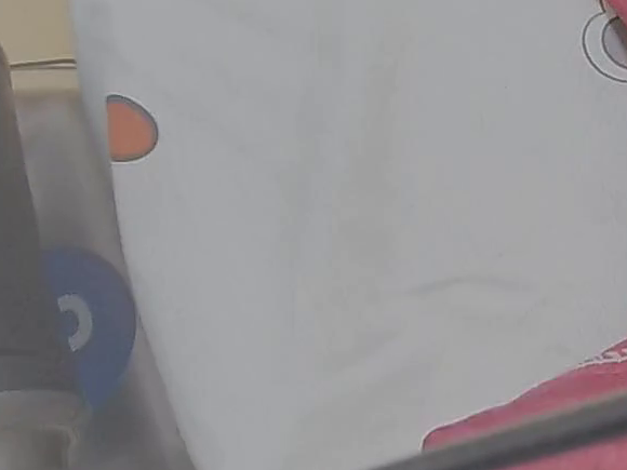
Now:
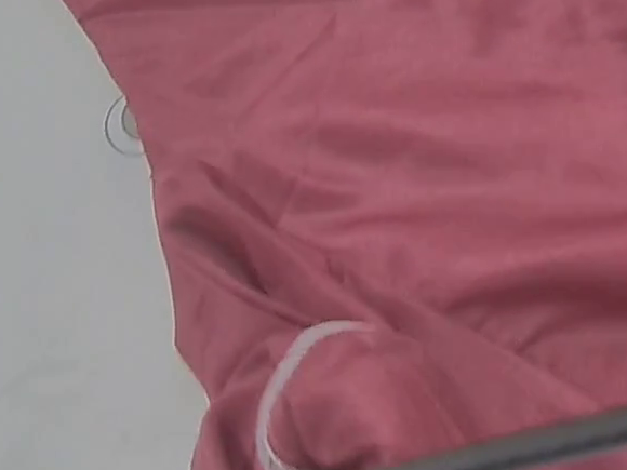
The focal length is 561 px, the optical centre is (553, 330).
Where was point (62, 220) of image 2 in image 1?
[511, 124]
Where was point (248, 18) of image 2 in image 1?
out of view
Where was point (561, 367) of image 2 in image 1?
out of view
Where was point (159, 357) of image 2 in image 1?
[613, 303]
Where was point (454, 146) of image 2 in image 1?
out of view
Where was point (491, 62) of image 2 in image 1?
out of view
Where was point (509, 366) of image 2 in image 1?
out of view
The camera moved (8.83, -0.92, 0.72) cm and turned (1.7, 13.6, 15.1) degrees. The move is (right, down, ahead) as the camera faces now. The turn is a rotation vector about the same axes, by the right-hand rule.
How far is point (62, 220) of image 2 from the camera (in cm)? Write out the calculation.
Same point in image 1: (511, 124)
Lens distortion: too large to triangulate
Depth ≈ 13.3 cm
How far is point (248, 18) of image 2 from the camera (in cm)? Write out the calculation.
Same point in image 1: out of view, so can't triangulate
Depth ≈ 14.7 cm
